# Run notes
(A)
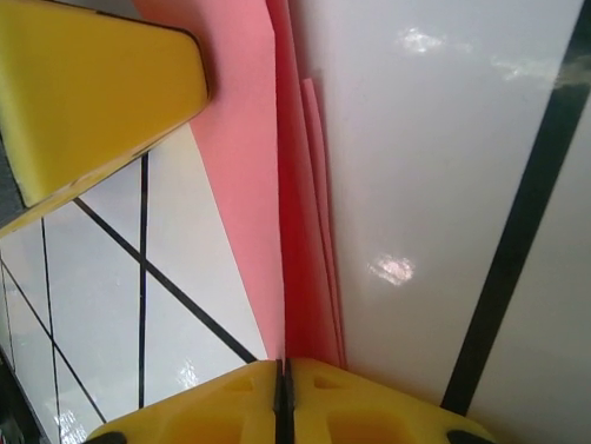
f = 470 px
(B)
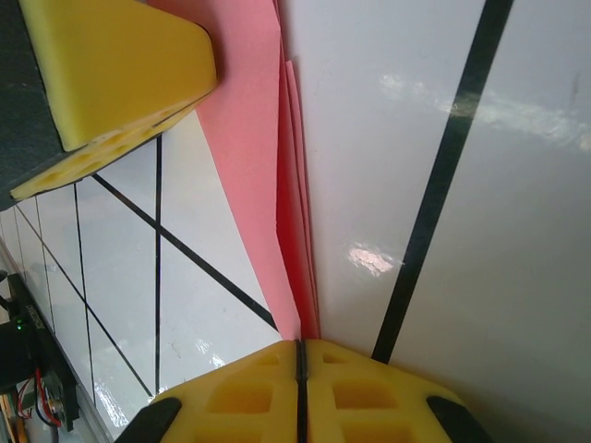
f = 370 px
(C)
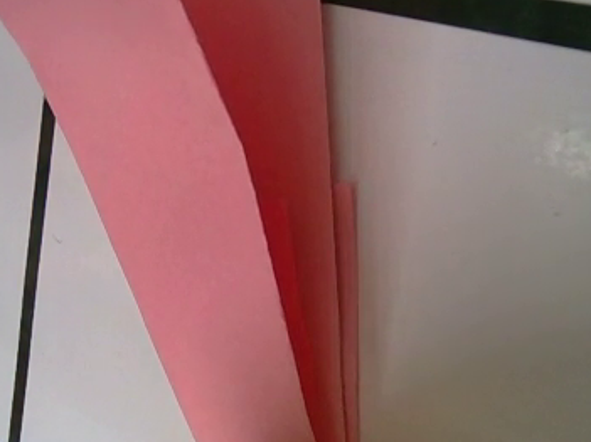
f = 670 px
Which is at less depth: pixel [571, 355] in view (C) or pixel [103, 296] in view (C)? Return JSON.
{"answer": "pixel [571, 355] in view (C)"}
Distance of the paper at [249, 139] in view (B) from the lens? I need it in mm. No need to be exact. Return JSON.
{"answer_mm": 94}
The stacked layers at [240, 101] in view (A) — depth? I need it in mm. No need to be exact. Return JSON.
{"answer_mm": 91}
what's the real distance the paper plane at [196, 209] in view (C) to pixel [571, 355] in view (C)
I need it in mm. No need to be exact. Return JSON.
{"answer_mm": 48}
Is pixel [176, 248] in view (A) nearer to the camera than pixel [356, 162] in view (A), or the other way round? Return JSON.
{"answer": "pixel [356, 162] in view (A)"}
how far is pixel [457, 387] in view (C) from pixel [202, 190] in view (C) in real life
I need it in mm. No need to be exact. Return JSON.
{"answer_mm": 40}
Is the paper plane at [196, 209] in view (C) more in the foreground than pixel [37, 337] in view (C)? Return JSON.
{"answer": true}
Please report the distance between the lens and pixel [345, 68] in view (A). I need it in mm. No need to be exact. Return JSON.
{"answer_mm": 76}
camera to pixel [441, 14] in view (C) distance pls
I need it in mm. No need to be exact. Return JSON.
{"answer_mm": 73}
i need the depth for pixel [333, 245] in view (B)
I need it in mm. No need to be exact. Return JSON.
{"answer_mm": 83}
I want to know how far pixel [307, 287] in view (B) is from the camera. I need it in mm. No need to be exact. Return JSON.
{"answer_mm": 90}
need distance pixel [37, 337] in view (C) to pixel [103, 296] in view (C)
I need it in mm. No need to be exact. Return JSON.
{"answer_mm": 23}
